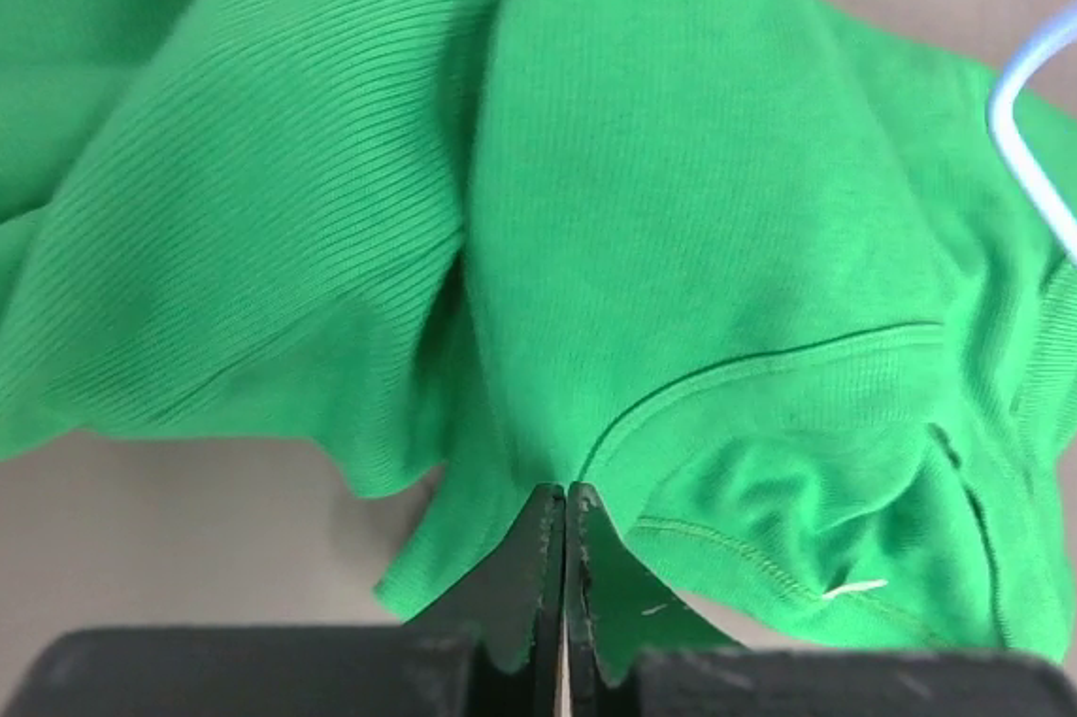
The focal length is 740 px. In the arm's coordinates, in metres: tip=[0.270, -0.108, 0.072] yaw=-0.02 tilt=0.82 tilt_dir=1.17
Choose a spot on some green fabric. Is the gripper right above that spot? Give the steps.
Green fabric: at (753, 293)
Spot straight below the gripper: (489, 452)
Offset right in the picture ≈ 0.037 m
Offset up in the picture ≈ 0.042 m
Picture right, in the arm's axes = (cos(yaw), sin(yaw)) = (cos(-0.02), sin(-0.02)) = (1.000, -0.020)
Picture up, in the arm's axes = (-sin(yaw), cos(yaw)) = (0.020, 1.000)
Move = offset right × picture right + offset up × picture up = 0.037 × (1.000, -0.020) + 0.042 × (0.020, 1.000) = (0.038, 0.041) m
New position = tip + move = (0.270, -0.108) + (0.038, 0.041) = (0.308, -0.067) m
Length of the move = √(0.038² + 0.041²) = 0.056 m
Lined up (within 0.02 m)? 0.056 ≥ 0.02, so no
